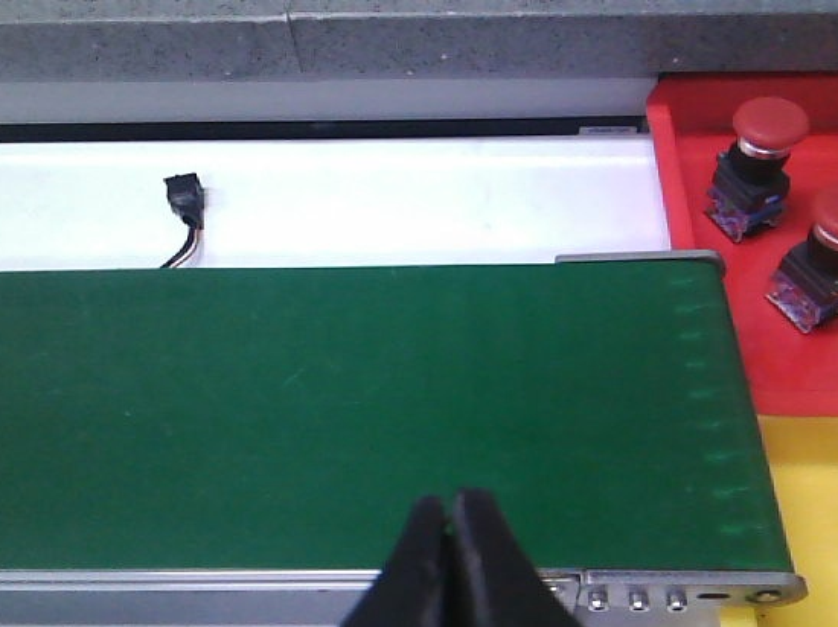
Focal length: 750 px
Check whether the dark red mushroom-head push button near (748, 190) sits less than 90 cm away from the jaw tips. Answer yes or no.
yes
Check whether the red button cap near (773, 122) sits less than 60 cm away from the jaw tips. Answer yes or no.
yes
